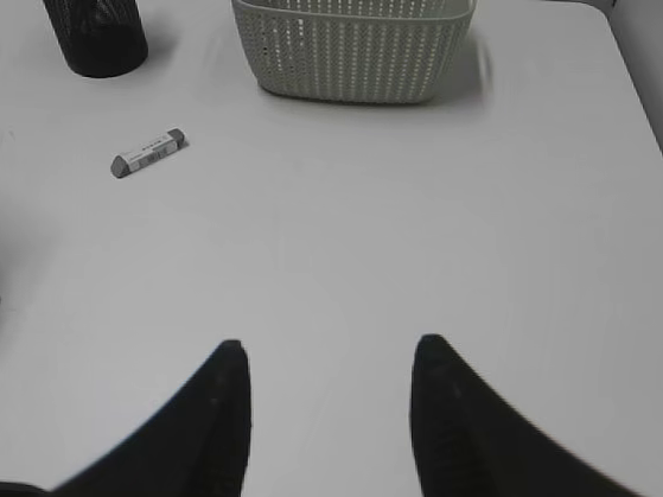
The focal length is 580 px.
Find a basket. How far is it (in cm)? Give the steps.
Position in the image: (331, 50)
Edge pixels: (246, 52), (453, 52)
Span in pixels = 453 - 246 = 207 px
Real span ≈ 18.0 cm
Depth = focal length · real span / span in pixels = 580 · 18.0 / 207 = 50.4 cm
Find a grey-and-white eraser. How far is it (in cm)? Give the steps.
Position in the image: (128, 163)
Edge pixels: (112, 170), (184, 136)
Span in pixels = √((184 - 112)² + (170 - 136)²) = 80 px
Real span ≈ 6.5 cm
Depth = focal length · real span / span in pixels = 580 · 6.5 / 80 = 47.1 cm
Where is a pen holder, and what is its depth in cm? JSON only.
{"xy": [99, 32], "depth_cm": 52.7}
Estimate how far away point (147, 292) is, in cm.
39.9
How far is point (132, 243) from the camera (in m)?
0.426
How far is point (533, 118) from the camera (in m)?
0.535
